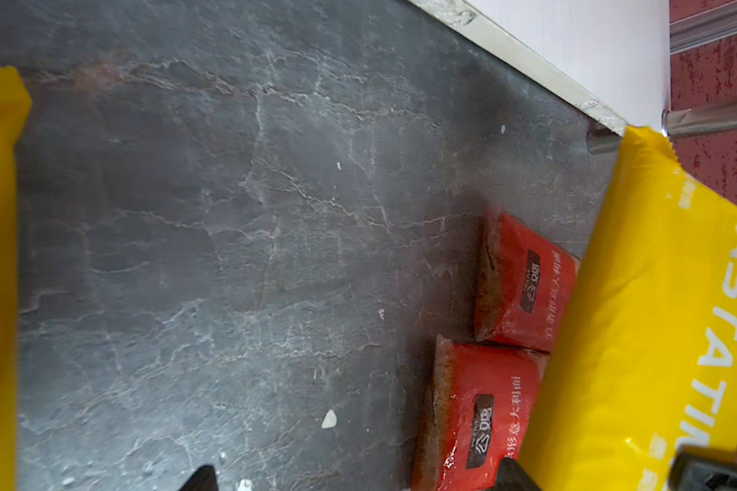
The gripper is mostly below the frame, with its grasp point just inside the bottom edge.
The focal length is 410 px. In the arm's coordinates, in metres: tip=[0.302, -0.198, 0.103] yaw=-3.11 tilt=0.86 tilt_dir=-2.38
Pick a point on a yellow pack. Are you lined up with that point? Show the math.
Yellow pack: at (650, 367)
Going straight down, the gripper lands at: (200, 397)
Offset right in the image ≈ 0.127 m
Offset up in the image ≈ 0.012 m
Image right, in the arm's axes = (cos(yaw), sin(yaw)) = (cos(-3.11), sin(-3.11)) = (-1.000, -0.032)
Image up, in the arm's axes = (-sin(yaw), cos(yaw)) = (0.032, -1.000)
Move = offset right · image right + offset up · image up = 0.127 · (-1.000, -0.032) + 0.012 · (0.032, -1.000) = (-0.127, -0.016) m
New position = tip + move = (0.302, -0.198) + (-0.127, -0.016) = (0.175, -0.214) m
Distance to move = √((-0.127)² + (-0.016)²) = 0.128 m
Lined up (within 0.02 m)? 0.128 ≥ 0.02, so no
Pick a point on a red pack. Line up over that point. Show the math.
Red pack: at (484, 385)
Going straight down, the gripper lands at: (200, 397)
Offset right in the image ≈ 0.160 m
Offset up in the image ≈ -0.016 m, ignoring height (the point only appears above the landing spot because of the viewpoint)
Image right, in the arm's axes = (cos(yaw), sin(yaw)) = (cos(-3.11), sin(-3.11)) = (-1.000, -0.032)
Image up, in the arm's axes = (-sin(yaw), cos(yaw)) = (0.032, -1.000)
Move = offset right · image right + offset up · image up = 0.160 · (-1.000, -0.032) + (-0.016) · (0.032, -1.000) = (-0.161, 0.011) m
New position = tip + move = (0.302, -0.198) + (-0.161, 0.011) = (0.141, -0.187) m
Distance to move = √((-0.161)² + 0.011²) = 0.161 m
Already lined up (within 0.02 m)? 0.161 ≥ 0.02, so no
